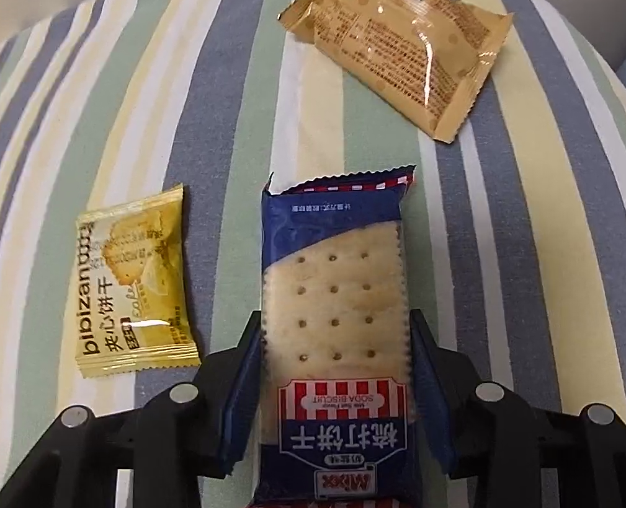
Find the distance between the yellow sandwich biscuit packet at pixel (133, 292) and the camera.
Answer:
I'd say 12.7 cm.
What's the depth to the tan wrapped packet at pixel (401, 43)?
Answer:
I'd estimate 14.3 cm.
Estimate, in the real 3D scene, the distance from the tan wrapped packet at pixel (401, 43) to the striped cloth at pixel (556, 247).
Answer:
Close to 10.8 cm.
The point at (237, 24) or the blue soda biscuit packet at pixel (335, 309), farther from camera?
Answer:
It's the point at (237, 24).
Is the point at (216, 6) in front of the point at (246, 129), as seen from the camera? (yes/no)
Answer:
no
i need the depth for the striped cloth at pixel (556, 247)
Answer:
Maybe 13.1 cm.
